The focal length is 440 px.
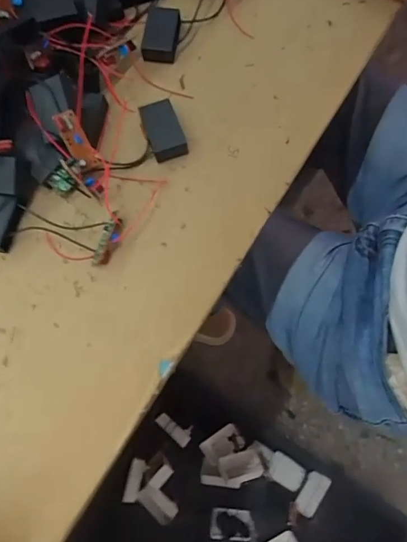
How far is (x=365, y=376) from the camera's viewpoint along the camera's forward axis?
0.462 m

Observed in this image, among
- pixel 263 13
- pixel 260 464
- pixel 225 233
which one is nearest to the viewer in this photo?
pixel 225 233

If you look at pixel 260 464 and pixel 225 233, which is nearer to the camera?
pixel 225 233

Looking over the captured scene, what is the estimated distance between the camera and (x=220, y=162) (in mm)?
378

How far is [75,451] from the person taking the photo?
1.055ft

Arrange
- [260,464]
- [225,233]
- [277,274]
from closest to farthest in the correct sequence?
[225,233] → [277,274] → [260,464]

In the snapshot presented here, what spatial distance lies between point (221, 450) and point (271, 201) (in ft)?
2.531

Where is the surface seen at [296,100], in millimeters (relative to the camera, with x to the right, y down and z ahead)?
(86, -155, 396)

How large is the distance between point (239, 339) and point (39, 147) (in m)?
0.787

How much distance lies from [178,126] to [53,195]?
0.120m

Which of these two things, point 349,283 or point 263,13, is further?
point 349,283

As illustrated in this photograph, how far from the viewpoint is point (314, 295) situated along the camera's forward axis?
50.6 cm

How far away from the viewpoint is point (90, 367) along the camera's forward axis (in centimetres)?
33.8

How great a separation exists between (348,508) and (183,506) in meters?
0.363

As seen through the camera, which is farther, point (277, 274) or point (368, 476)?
point (368, 476)

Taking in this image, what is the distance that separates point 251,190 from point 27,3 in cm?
23.5

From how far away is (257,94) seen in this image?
0.392 m

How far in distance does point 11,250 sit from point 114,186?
0.317 ft

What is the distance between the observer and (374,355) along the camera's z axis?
44.3 cm

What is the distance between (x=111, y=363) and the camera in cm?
33.6

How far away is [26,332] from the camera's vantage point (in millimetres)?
344

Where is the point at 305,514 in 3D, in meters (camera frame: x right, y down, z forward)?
(0.228, 0.537, 0.978)

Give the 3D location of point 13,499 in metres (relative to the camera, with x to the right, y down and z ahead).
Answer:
(-0.130, 0.157, 0.315)
